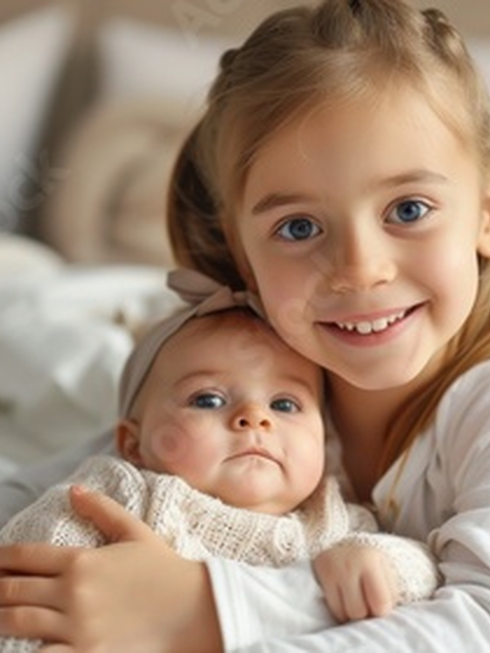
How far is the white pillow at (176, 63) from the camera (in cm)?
247.1
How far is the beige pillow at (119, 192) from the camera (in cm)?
226.2
